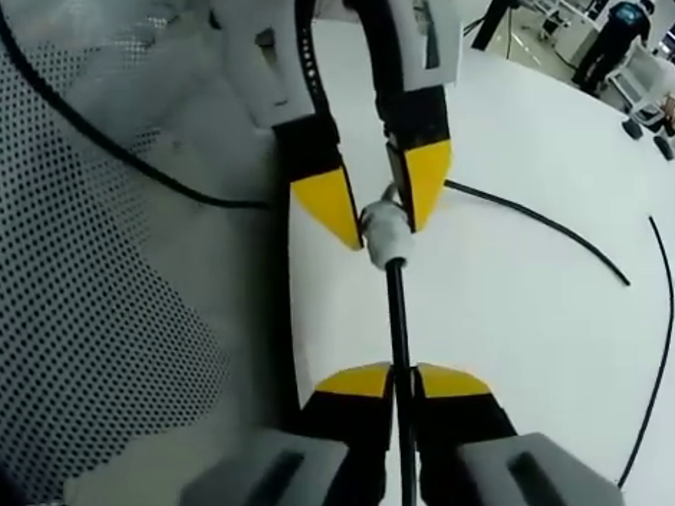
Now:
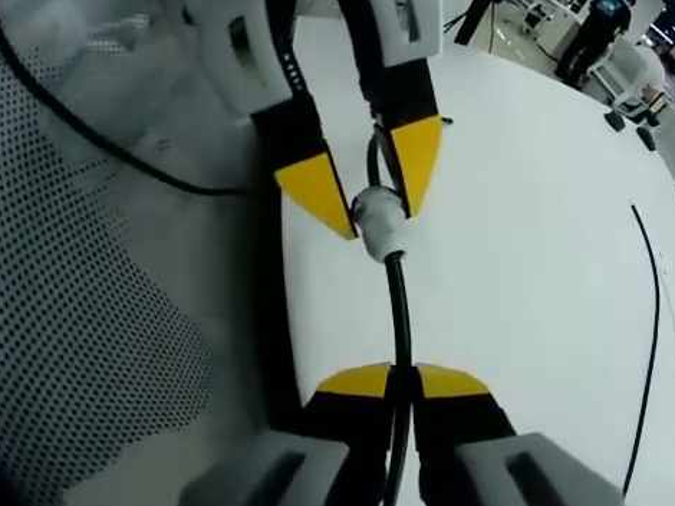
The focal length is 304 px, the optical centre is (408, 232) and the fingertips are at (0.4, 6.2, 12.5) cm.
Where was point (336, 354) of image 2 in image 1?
[342, 360]
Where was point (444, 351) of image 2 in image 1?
[448, 355]
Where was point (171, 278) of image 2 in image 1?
[182, 280]
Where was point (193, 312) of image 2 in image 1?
[204, 315]
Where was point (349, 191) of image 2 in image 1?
[360, 204]
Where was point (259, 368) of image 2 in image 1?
[269, 371]
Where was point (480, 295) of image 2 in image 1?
[487, 304]
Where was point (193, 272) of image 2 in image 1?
[204, 278]
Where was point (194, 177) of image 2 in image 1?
[207, 186]
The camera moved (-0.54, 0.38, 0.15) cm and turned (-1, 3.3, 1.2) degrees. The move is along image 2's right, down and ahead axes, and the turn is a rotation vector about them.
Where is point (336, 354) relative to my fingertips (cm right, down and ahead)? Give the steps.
In image 1: (342, 360)
Lens distortion: small
With the camera's turn undone = (342, 360) rotated by (1, -3.3, -1.2) degrees = (327, 357)
Shift in x = 327 - 336 = -9 px, too small to triangulate
Depth ~ 18.6 cm
Right of the camera ~ -4.7 cm
Down from the camera ~ 8.1 cm
Offset = (right, down, depth) - fingertips = (-4.7, 8.1, 18.6) - (0.4, 6.2, 12.5) = (-5.1, 1.9, 6.1) cm
Would the fingertips close on that exact spot? no
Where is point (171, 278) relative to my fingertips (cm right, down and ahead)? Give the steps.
In image 1: (182, 280)
Lens distortion: too large to triangulate
Depth ~ 16.3 cm
Right of the camera ~ -16.5 cm
Down from the camera ~ 3.2 cm
Offset = (right, down, depth) - fingertips = (-16.5, 3.2, 16.3) - (0.4, 6.2, 12.5) = (-16.9, -3.0, 3.8) cm
Would the fingertips close on that exact spot? no
